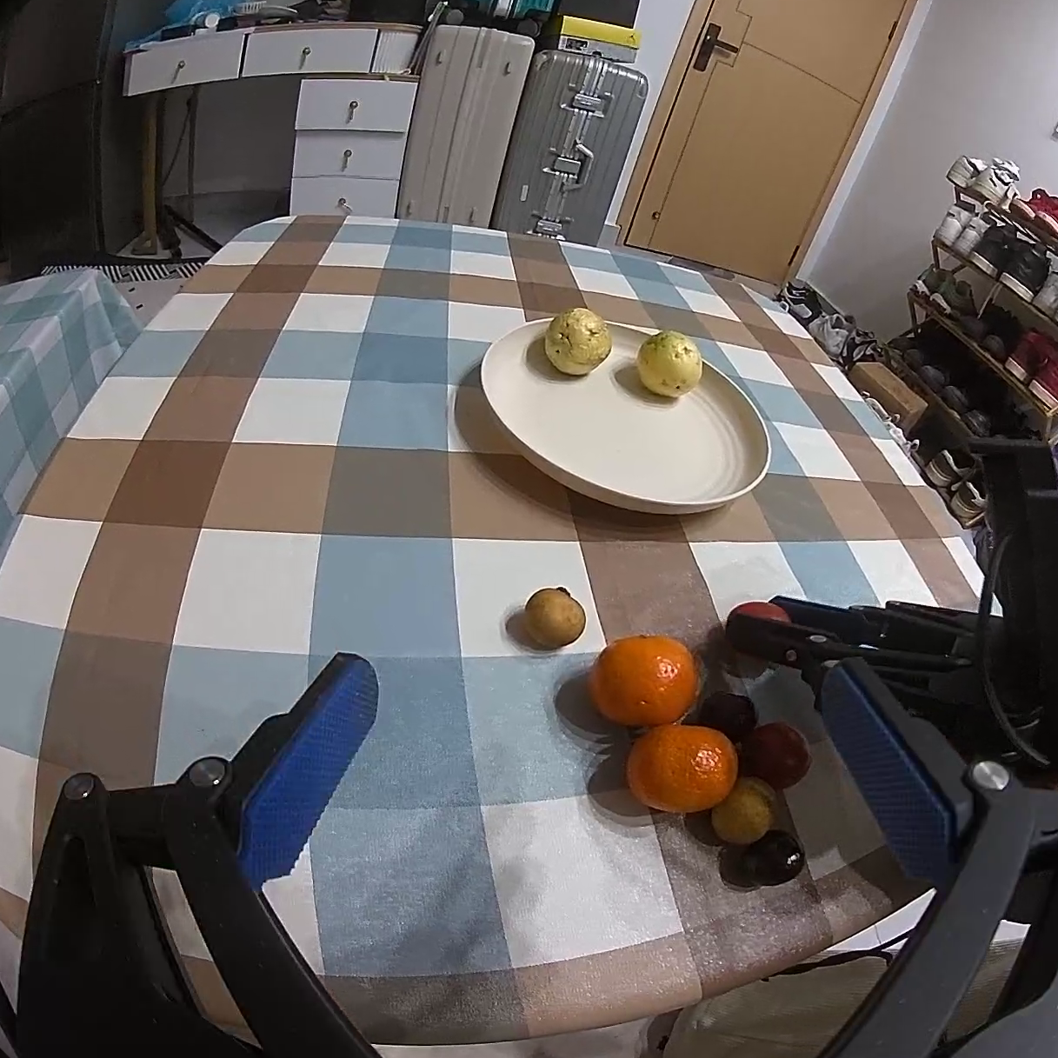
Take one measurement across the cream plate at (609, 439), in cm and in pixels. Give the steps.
Actual size ~ 18.9 cm
Opposite edges: (490, 347), (755, 486)
Size in the image = sqrt((755 - 490)**2 + (486 - 347)**2) = 299 px
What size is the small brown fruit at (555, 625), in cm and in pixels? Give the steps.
Actual size ~ 2.5 cm
Opposite edges: (548, 588), (560, 647)
Size in the image = sqrt((560 - 548)**2 + (647 - 588)**2) = 60 px
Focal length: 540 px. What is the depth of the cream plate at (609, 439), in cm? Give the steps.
Depth = focal length * actual size / size in the image = 540 * 18.9 / 299 = 34.1 cm
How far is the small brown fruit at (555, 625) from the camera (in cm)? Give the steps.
Depth = focal length * actual size / size in the image = 540 * 2.5 / 60 = 22.5 cm
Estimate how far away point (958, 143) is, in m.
1.452
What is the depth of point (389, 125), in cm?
114.6
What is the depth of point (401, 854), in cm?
14.4
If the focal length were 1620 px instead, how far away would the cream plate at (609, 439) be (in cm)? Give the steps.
Depth = focal length * actual size / size in the image = 1620 * 18.9 / 299 = 102.4 cm
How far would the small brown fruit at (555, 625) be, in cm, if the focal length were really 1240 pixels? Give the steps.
Depth = focal length * actual size / size in the image = 1240 * 2.5 / 60 = 51.7 cm
